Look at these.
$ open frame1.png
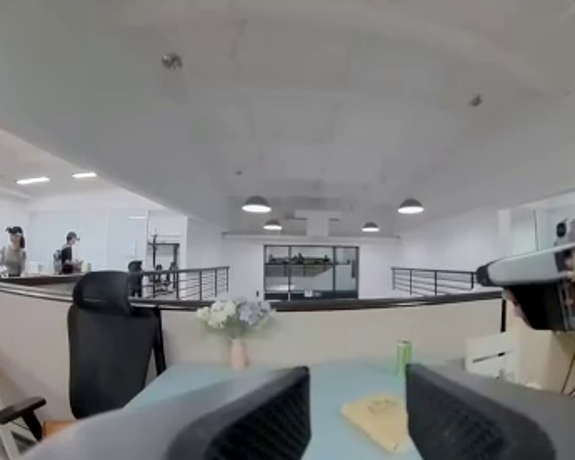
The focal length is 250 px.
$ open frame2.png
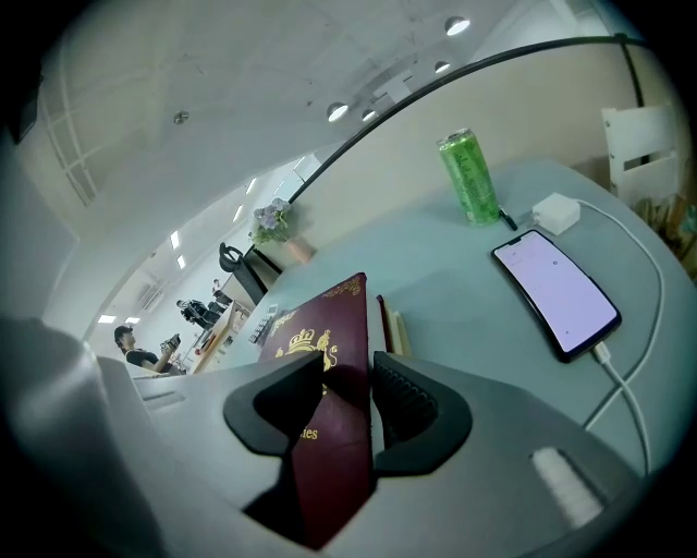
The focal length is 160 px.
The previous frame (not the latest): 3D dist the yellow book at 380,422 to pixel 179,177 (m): 4.49
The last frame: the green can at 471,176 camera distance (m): 0.18
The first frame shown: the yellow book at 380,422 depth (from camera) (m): 0.51
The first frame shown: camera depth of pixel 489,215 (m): 3.88
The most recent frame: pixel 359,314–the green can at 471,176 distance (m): 0.24
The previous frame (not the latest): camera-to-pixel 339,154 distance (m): 4.62
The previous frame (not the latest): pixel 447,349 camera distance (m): 1.03
